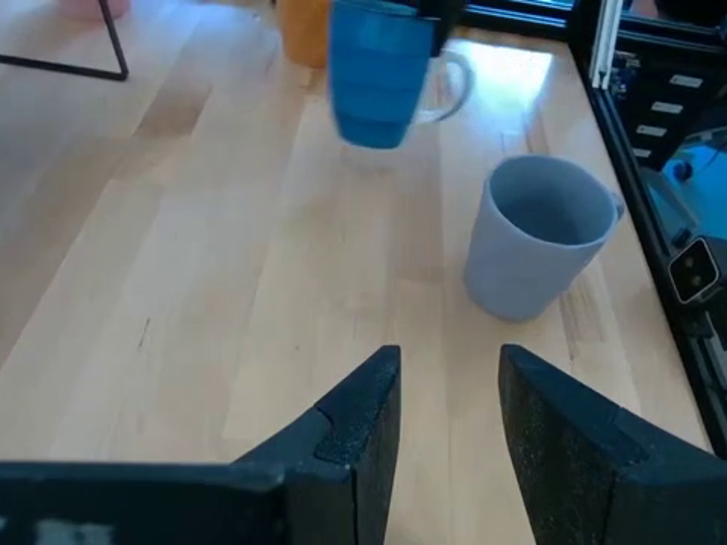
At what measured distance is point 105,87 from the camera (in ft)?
1.655

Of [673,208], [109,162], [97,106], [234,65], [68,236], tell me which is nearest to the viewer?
[68,236]

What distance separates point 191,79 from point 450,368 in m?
0.405

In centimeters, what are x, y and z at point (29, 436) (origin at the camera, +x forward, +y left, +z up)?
(29.6, 19.2, -9.5)

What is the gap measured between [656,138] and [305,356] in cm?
73.9

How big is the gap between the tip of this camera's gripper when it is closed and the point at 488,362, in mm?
258

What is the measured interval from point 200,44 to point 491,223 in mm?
430

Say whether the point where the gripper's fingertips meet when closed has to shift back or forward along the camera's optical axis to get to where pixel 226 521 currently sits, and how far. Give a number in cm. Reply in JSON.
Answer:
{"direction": "back", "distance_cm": 7.1}

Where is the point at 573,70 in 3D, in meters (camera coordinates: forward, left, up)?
(0.634, -0.281, 0.270)

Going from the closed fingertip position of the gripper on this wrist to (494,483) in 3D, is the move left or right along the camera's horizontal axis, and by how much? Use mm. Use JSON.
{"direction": "right", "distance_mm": 64}

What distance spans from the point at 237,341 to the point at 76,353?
0.327 ft

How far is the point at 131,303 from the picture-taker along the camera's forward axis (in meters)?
0.356

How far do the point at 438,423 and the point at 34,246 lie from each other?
321 mm

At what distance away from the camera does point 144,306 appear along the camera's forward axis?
0.356 m

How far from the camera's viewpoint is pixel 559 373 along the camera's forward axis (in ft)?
0.285

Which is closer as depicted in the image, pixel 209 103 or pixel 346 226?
pixel 346 226

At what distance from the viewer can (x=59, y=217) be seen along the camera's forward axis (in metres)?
0.398

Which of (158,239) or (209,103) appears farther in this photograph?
(209,103)

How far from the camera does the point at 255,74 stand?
0.545 meters

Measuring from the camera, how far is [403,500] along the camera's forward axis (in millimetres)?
290

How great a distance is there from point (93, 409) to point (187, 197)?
186mm

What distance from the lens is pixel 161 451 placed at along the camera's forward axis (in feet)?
0.973

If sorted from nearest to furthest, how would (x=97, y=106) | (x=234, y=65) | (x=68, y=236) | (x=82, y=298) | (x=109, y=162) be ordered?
(x=82, y=298), (x=68, y=236), (x=109, y=162), (x=97, y=106), (x=234, y=65)

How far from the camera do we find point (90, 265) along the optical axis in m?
0.373

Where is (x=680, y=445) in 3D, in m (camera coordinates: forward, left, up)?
(0.059, -0.041, -0.022)

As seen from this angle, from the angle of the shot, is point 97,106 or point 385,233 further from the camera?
point 97,106

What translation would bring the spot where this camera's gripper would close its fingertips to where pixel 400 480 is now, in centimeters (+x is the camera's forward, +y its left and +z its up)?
(18.9, -0.4, -10.7)
